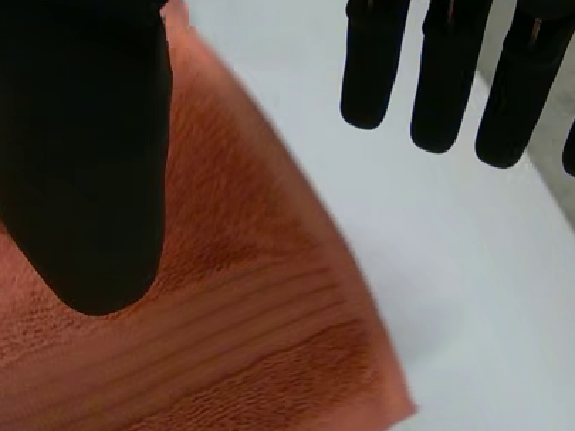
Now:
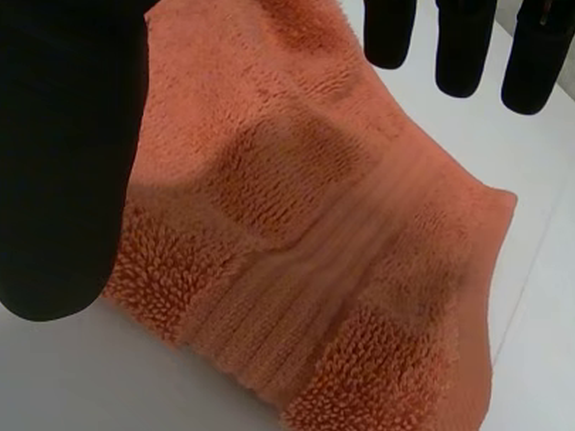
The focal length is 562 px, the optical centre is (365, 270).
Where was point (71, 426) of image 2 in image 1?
out of view
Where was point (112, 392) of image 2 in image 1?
out of view
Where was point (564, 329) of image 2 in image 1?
out of view
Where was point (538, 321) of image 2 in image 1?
out of view
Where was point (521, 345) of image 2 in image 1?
out of view
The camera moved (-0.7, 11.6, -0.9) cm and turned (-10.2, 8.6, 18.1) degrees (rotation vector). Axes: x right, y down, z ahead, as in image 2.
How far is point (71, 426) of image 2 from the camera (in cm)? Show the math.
In image 1: out of view, so can't triangulate
Estimated depth ≈ 12.6 cm
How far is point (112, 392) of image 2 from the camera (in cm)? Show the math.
In image 1: out of view, so can't triangulate
Estimated depth ≈ 13.5 cm
